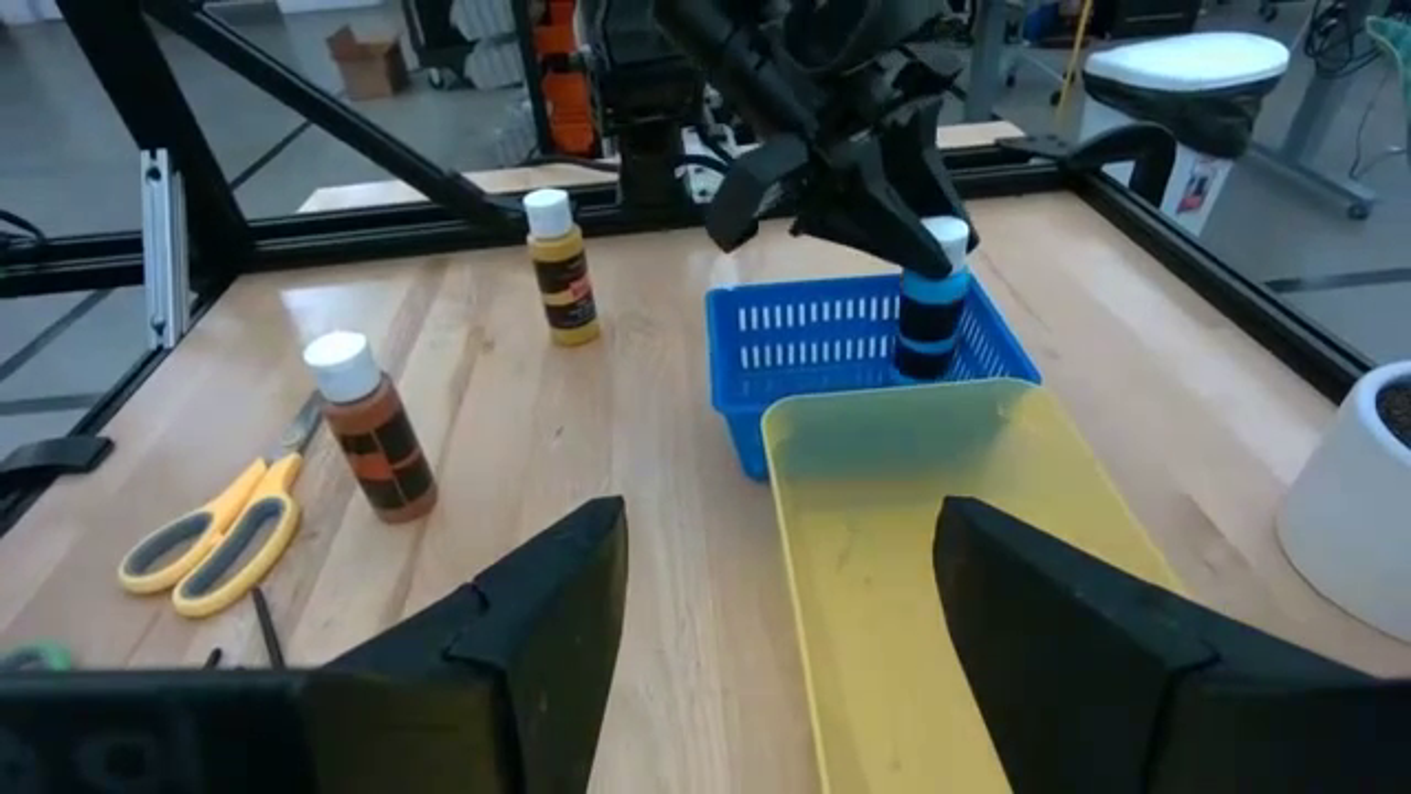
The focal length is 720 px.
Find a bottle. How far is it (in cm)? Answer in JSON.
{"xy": [364, 415], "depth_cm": 32.4}
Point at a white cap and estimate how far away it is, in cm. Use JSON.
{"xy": [340, 362], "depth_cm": 31.0}
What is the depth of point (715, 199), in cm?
32.2
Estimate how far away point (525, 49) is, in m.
2.46
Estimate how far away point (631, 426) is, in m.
0.41
